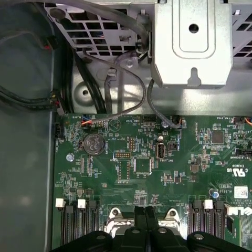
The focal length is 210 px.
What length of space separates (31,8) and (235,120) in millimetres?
208

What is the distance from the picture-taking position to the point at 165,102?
0.221 meters

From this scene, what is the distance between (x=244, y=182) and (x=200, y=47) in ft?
0.474

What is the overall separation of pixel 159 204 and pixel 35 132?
0.436 ft

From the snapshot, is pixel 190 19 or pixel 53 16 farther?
pixel 53 16

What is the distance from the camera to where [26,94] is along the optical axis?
0.163 metres

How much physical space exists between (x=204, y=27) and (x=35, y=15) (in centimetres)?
13.7

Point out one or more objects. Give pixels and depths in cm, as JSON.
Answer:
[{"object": "green motherboard", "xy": [196, 158], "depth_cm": 20.2}, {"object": "silver drive cage", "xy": [190, 44], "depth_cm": 12.7}, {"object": "coin battery", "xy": [93, 143], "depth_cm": 20.3}]

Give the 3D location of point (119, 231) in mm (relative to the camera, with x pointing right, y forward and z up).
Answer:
(-3, 110, -57)

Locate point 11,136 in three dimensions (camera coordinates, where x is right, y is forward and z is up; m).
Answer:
(-0.079, 0.146, -0.007)

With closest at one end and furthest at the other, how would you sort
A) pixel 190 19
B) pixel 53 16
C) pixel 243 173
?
1. pixel 190 19
2. pixel 53 16
3. pixel 243 173

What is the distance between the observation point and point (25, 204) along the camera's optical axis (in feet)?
0.539

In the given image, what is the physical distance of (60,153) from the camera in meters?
0.210

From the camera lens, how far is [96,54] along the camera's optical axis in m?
0.218

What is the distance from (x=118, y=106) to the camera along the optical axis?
225 millimetres

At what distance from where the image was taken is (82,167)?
8.19 inches

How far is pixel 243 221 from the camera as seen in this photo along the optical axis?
7.67 inches

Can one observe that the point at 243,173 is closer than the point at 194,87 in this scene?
No
